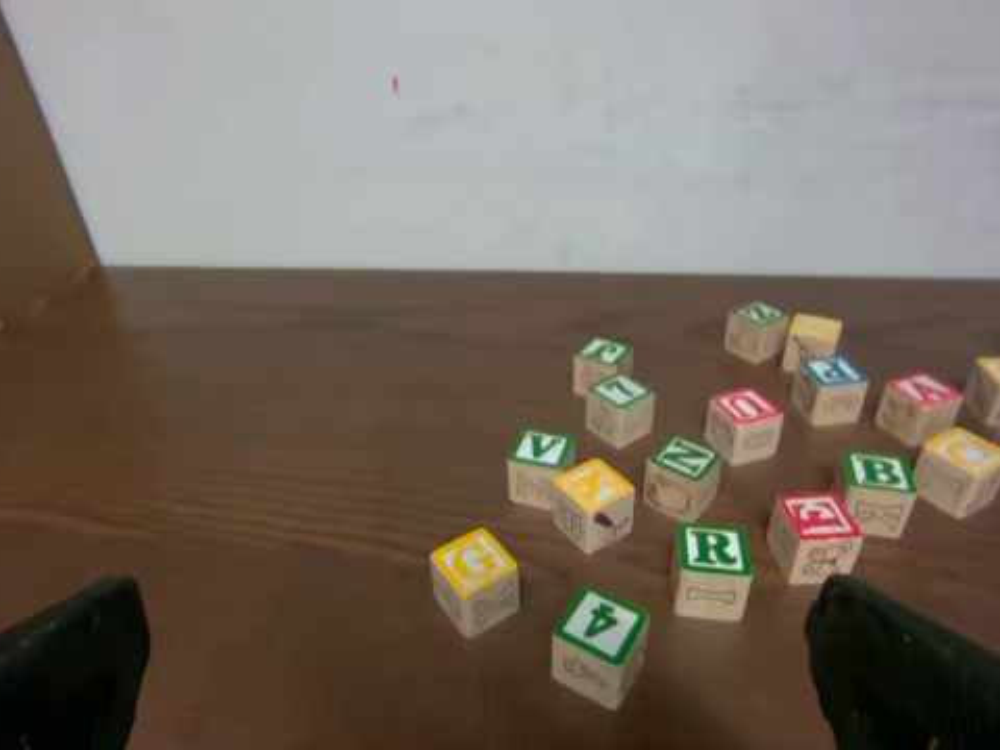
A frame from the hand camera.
Prompt: Hauling the yellow-faced cube @ (963, 465) over to the small green-lettered wooden cube @ (709, 565), which side of the yellow-faced cube @ (963, 465) is the trailing side, left or right?
Response: right

Prompt: From the camera's view, which side of the small green-lettered wooden cube @ (709, 565) faces away from the yellow-faced cube @ (963, 465), right or left, so a sideways reach there won't hit the yellow-faced cube @ (963, 465)?
Response: left

